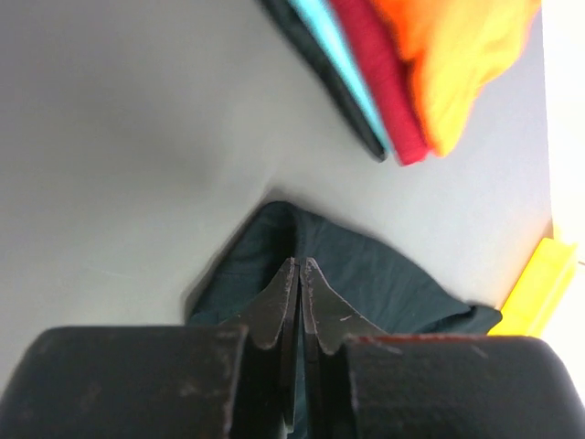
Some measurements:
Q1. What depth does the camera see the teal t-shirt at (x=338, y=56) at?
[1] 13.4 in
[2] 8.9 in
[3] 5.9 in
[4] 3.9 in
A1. [3]

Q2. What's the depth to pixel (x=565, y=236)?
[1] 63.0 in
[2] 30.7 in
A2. [2]

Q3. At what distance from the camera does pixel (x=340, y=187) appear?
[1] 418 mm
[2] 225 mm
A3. [2]

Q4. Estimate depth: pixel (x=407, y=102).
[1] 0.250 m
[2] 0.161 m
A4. [2]

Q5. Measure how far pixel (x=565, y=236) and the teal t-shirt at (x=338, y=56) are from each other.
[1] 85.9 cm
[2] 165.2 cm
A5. [1]

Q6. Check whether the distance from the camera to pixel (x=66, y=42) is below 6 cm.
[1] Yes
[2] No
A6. [2]

